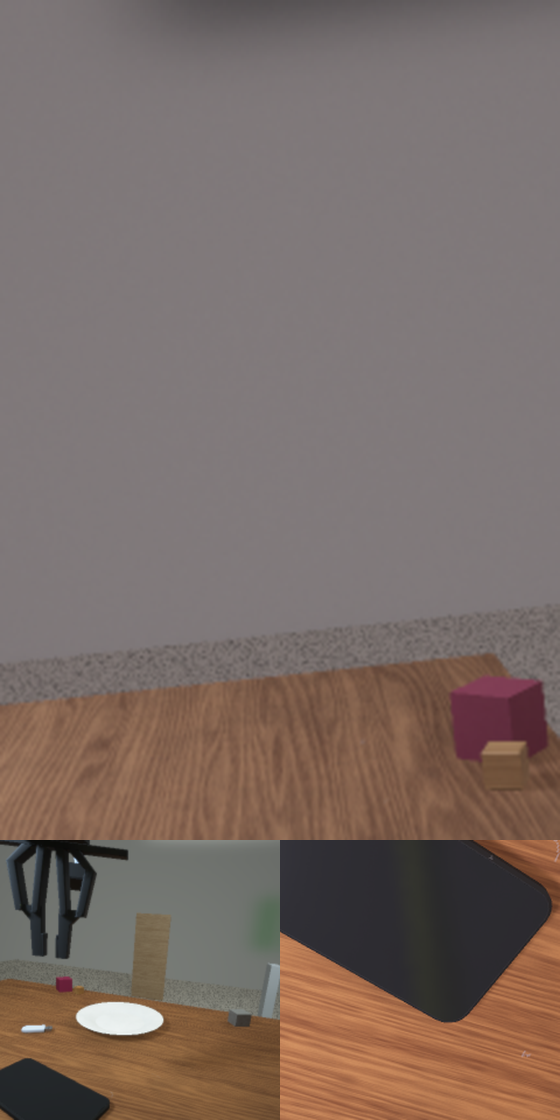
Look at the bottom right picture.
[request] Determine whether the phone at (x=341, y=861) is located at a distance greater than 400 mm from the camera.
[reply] no
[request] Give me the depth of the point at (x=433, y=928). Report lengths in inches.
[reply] 10.1 in
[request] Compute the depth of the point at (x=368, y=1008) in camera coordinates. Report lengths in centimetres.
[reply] 28.3 cm
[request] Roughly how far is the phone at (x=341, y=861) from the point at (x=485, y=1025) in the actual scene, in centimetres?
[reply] 10.0 cm
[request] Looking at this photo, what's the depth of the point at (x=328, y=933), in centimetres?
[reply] 25.6 cm
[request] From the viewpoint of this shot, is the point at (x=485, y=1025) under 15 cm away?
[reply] no
